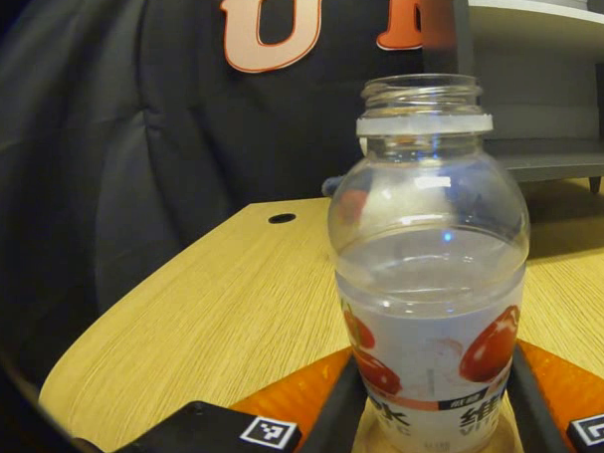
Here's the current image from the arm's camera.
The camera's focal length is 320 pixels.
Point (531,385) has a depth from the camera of 8.0 centimetres.
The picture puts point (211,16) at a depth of 70.1 centimetres.
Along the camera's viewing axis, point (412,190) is 8.5 centimetres out.
